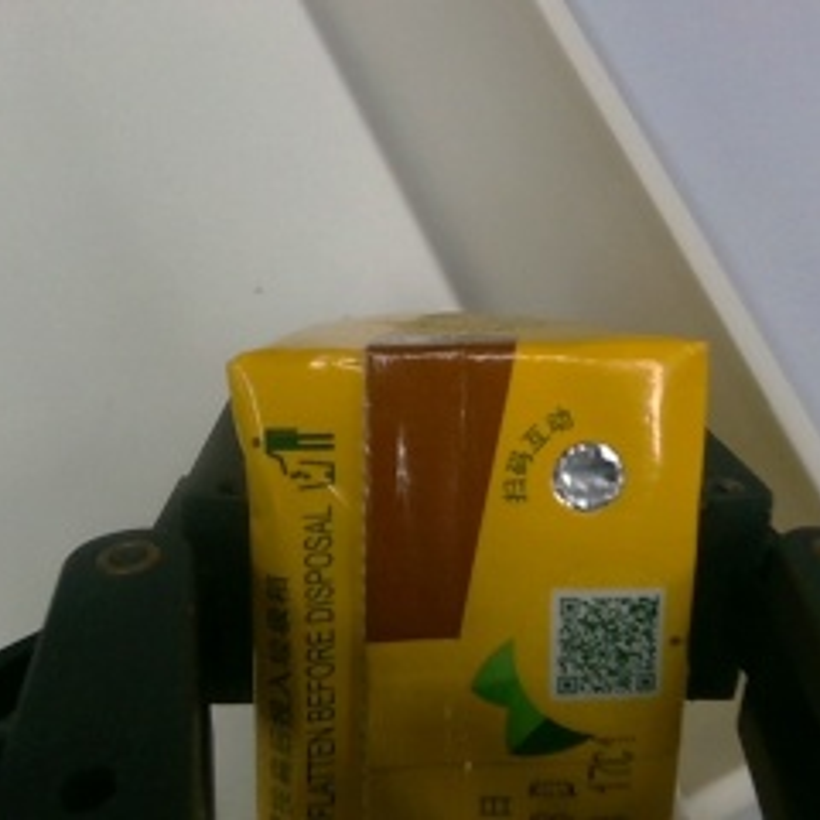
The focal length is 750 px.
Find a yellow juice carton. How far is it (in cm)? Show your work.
Pixel: (476, 449)
Edges: (254, 567), (691, 567)
Size in pixels = 691 - 254 = 437 px
Physical size ≈ 4.3 cm
Depth = focal length × physical size / size in pixels = 750 × 4.3 / 437 = 7.4 cm
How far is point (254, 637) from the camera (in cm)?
7.6
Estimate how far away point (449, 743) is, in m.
0.074
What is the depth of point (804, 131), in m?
0.220
